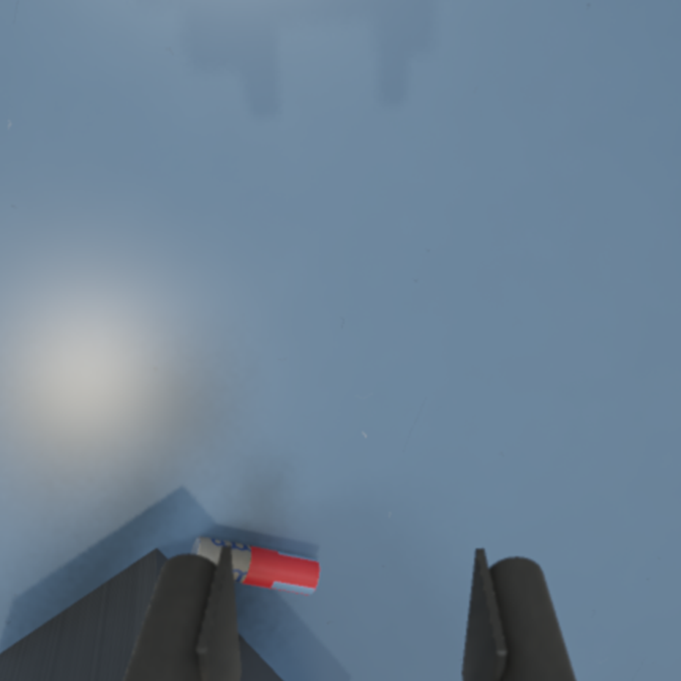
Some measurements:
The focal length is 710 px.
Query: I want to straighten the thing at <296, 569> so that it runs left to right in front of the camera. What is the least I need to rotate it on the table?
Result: about 22°
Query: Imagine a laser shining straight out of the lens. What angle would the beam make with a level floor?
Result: about 67°
